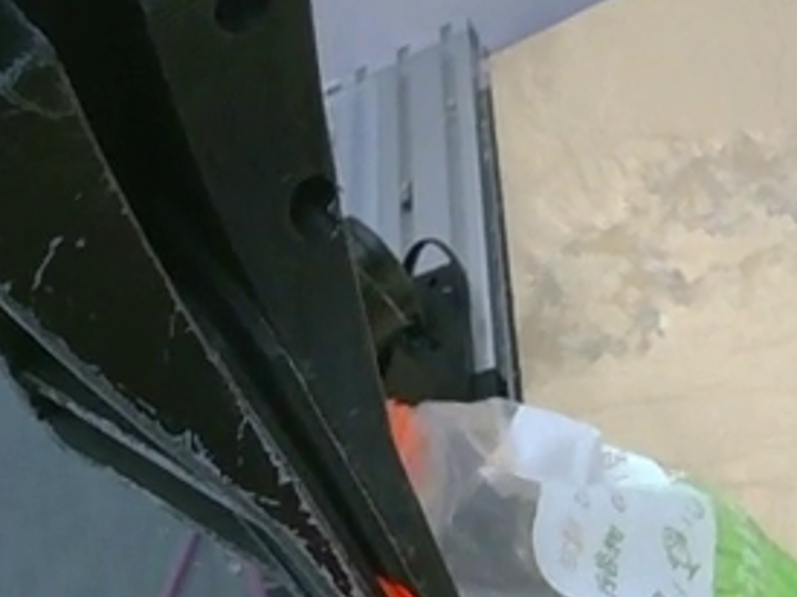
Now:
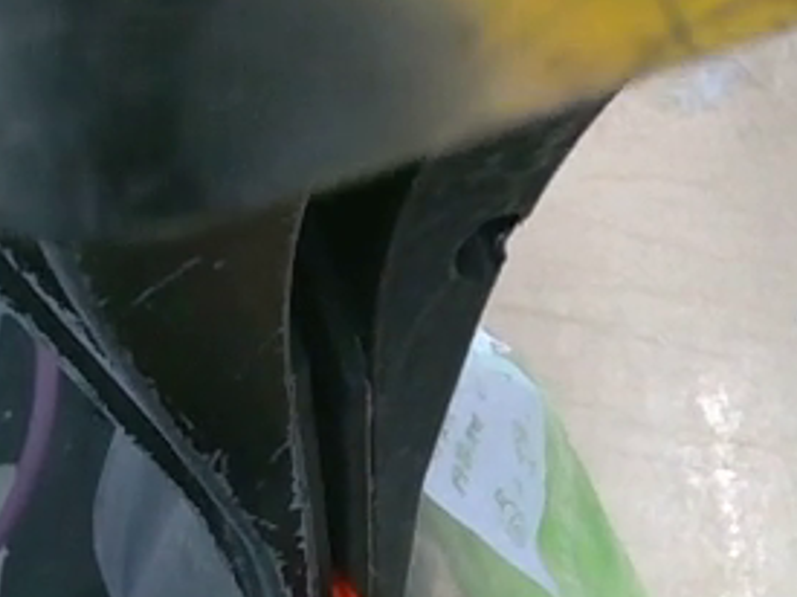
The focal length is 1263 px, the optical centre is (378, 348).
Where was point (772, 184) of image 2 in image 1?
out of view
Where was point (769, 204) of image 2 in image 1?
out of view
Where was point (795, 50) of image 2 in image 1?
out of view
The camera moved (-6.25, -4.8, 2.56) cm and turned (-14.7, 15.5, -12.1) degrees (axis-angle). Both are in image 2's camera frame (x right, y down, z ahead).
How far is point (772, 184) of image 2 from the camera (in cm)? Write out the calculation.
Same point in image 1: out of view, so can't triangulate
Depth ≈ 47.8 cm
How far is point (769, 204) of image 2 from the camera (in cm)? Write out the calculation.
Same point in image 1: out of view, so can't triangulate
Depth ≈ 47.5 cm
